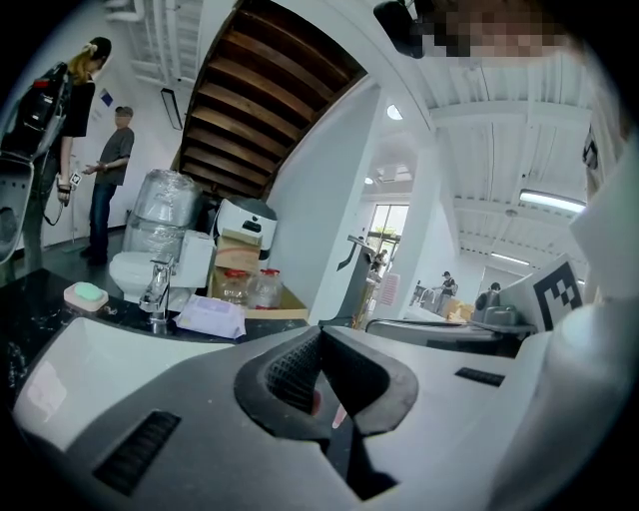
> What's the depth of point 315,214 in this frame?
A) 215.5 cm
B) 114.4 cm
B
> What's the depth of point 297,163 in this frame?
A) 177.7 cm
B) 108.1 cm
A
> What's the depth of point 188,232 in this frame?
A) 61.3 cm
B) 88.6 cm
B
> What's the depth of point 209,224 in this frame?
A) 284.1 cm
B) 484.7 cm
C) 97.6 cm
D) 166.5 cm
D
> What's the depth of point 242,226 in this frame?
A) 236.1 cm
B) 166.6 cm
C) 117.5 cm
C
